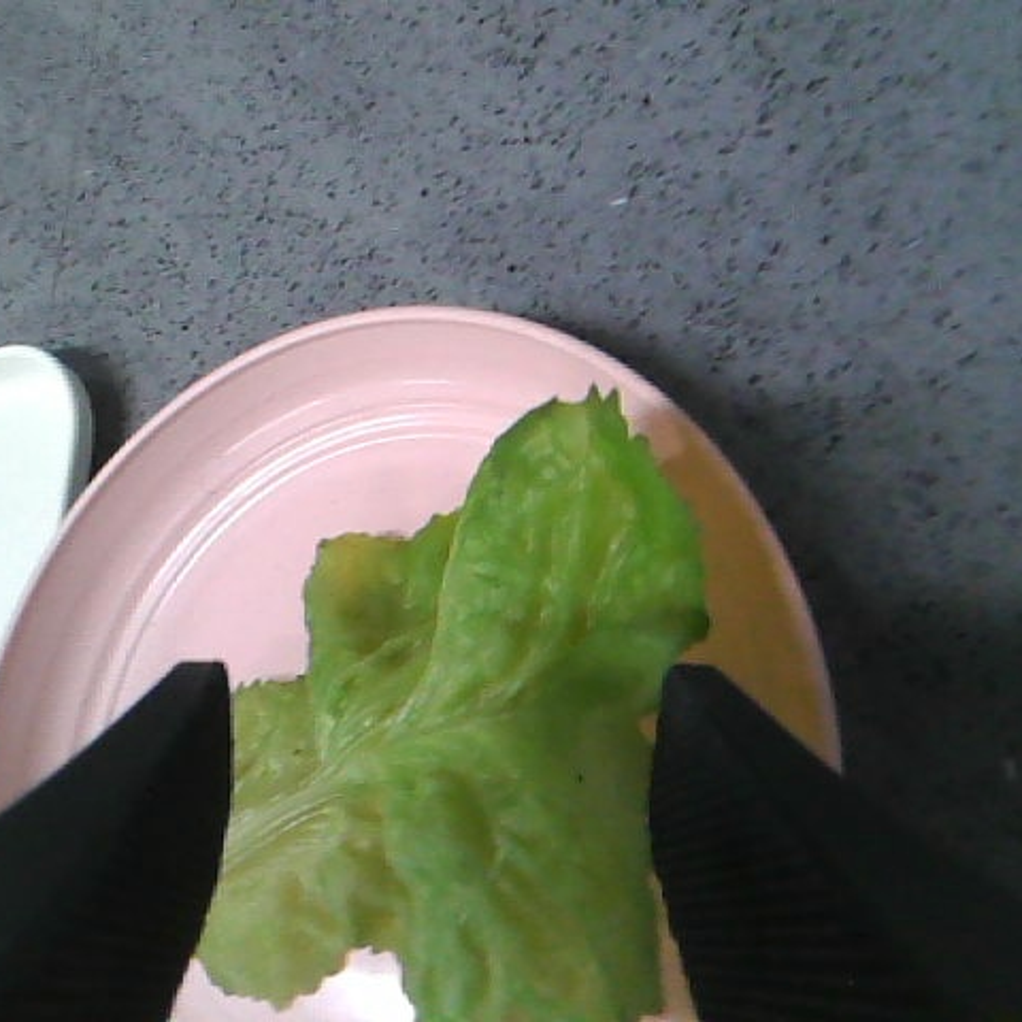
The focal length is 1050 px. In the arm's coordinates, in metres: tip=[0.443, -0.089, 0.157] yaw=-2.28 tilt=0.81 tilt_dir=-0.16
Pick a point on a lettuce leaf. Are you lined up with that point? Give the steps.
Lettuce leaf: at (437, 803)
Where the gripper would land if lowered vertically: (619, 764)
Gap right in the picture ≈ -0.032 m
Gap up in the picture ≈ -0.007 m
Picture right, in the arm's axes = (cos(yaw), sin(yaw)) = (cos(-2.28), sin(-2.28)) = (-0.651, -0.759)
Picture up, in the arm's axes = (-sin(yaw), cos(yaw)) = (0.759, -0.651)
Move = gap right × picture right + gap up × picture up = -0.032 × (-0.651, -0.759) + (-0.007) × (0.759, -0.651) = (0.016, 0.029) m
Goal = tip + move = (0.443, -0.089) + (0.016, 0.029) = (0.459, -0.060) m
Distance to move = √(0.016² + 0.029²) = 0.033 m
Lined up (within 0.02 m)? 0.033 ≥ 0.02, so no
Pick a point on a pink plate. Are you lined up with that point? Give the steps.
Pink plate: at (356, 424)
Where the gripper would land if lowered vertically: (619, 764)
Gap right in the picture ≈ -0.073 m
Gap up in the picture ≈ 0.079 m
Picture right, in the arm's axes = (cos(yaw), sin(yaw)) = (cos(-2.28), sin(-2.28)) = (-0.651, -0.759)
Picture up, in the arm's axes = (-sin(yaw), cos(yaw)) = (0.759, -0.651)
Move = gap right × picture right + gap up × picture up = -0.073 × (-0.651, -0.759) + 0.079 × (0.759, -0.651) = (0.107, 0.004) m
Goal = tip + move = (0.443, -0.089) + (0.107, 0.004) = (0.550, -0.085) m
Distance to move = √(0.107² + 0.004²) = 0.107 m
Lined up (within 0.02 m)? 0.107 ≥ 0.02, so no
